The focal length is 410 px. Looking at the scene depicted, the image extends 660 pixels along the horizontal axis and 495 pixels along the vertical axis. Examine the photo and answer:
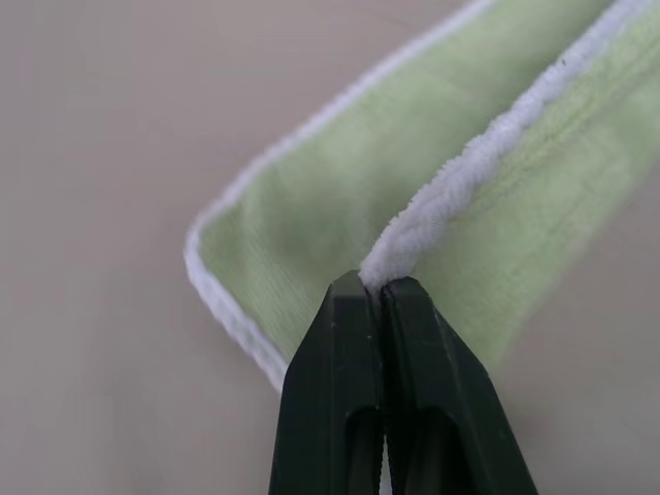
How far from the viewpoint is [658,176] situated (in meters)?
0.139

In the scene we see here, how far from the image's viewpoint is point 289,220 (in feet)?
0.433

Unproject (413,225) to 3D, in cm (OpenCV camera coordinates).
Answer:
(1.8, -0.5, 8.6)

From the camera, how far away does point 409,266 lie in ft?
0.281

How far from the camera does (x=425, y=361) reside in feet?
0.208

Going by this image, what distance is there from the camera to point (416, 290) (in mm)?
78

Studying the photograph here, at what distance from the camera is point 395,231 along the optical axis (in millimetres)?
86

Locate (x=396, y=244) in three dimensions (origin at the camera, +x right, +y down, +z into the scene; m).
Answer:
(0.014, -0.001, 0.085)

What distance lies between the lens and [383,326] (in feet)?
0.247

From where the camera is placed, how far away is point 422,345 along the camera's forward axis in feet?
0.216

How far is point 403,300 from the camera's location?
0.075 m

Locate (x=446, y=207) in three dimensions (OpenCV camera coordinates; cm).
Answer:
(2.5, -0.9, 8.7)

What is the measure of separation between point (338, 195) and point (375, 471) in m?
0.093
